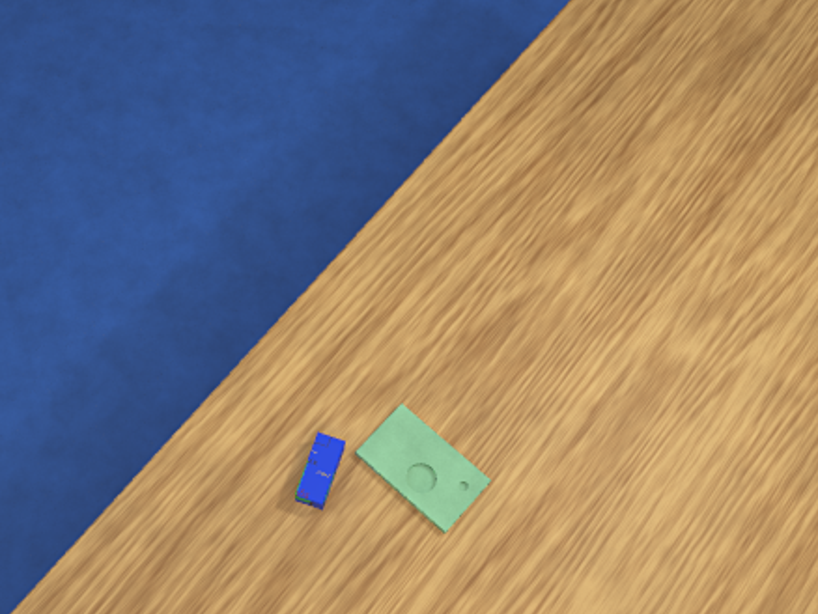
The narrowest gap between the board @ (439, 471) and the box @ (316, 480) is 0.4 inches.
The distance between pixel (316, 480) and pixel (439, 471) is 4.1 inches.
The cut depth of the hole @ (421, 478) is 0.2 inches.
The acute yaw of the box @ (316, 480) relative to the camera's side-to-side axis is 73 degrees.
